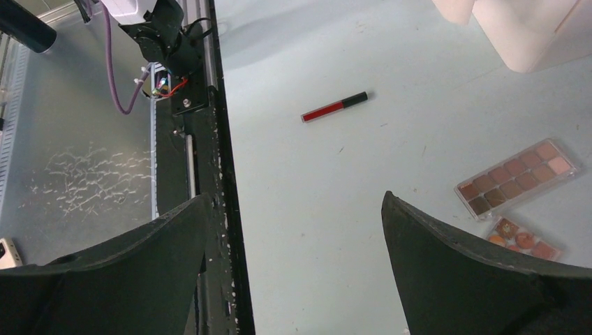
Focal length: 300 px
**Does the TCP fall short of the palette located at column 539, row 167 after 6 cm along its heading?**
Yep

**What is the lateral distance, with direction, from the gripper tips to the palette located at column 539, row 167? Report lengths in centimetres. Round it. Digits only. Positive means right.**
30

